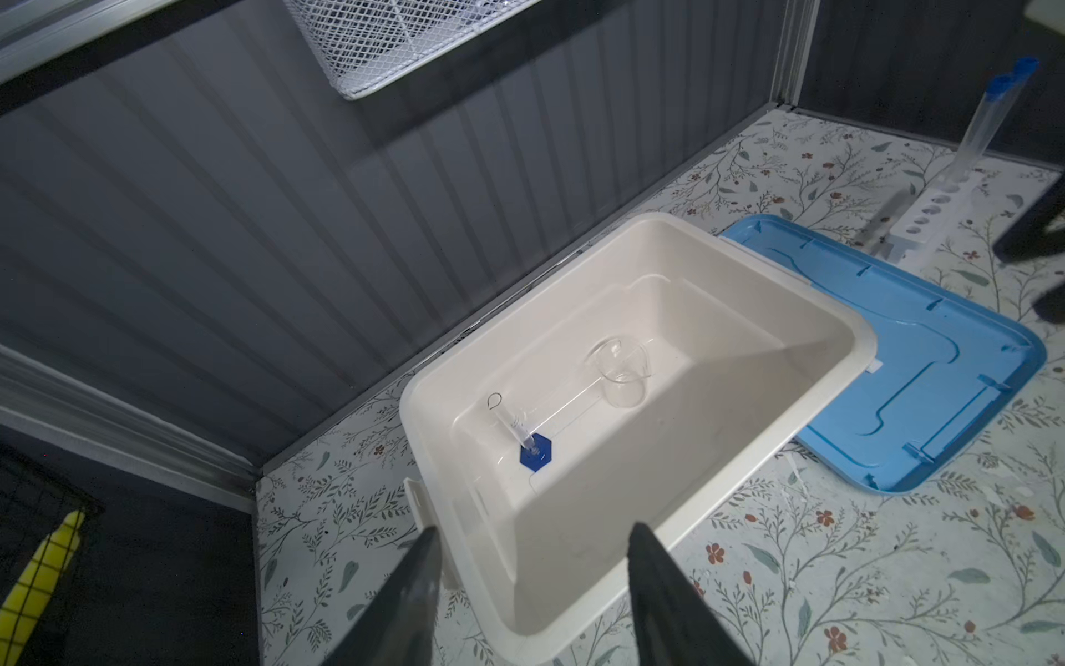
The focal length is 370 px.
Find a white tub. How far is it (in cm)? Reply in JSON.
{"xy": [760, 348], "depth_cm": 35.5}
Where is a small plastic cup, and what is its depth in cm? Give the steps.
Position in the image: (619, 359)
Edges: (602, 379), (649, 362)
Span in pixels = sqrt((649 - 602)**2 + (379 - 362)**2) = 50 px
True span ~ 6.5 cm
Depth = focal length * true span / span in pixels = 370 * 6.5 / 50 = 48.1 cm
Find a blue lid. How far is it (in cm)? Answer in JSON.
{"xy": [959, 357], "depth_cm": 38.8}
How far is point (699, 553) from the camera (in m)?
0.36
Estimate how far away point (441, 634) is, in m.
0.38
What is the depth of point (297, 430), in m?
0.61
